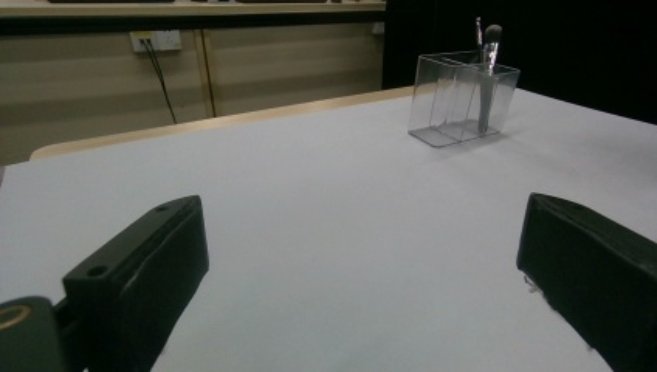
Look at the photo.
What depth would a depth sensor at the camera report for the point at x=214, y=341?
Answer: Seen from the camera, the point at x=214, y=341 lies at a depth of 19.2 cm.
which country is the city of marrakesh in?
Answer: morocco
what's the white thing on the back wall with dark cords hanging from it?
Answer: it looks like a wall power outlet with cables plugged in.
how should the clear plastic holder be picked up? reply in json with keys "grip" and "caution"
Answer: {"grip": "gently squeeze opposite outer walls and keep it upright", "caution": "the thin plastic could crack and the contents could tip out"}
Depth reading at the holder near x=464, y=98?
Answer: The estimated depth of the holder near x=464, y=98 from the camera is 39.6 cm.
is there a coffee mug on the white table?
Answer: no, there's no mug
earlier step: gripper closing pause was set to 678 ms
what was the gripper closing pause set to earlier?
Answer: 678 ms
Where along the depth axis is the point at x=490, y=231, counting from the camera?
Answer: The distance from the camera to the point at x=490, y=231 is 28.4 cm.
